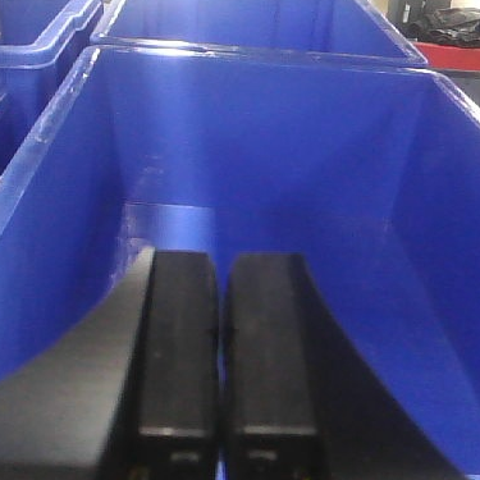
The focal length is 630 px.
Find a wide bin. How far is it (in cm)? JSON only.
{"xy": [197, 9], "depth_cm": 104.5}
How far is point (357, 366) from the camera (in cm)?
8.3
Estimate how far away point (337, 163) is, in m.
0.653
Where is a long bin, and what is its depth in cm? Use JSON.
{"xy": [476, 284], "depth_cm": 48.4}
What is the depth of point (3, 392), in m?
0.071
